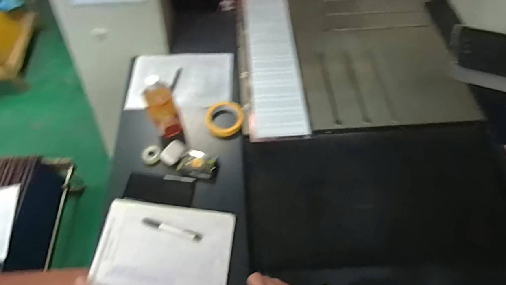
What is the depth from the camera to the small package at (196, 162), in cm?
74.4
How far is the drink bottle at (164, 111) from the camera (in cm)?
72.9
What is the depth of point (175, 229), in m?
0.664
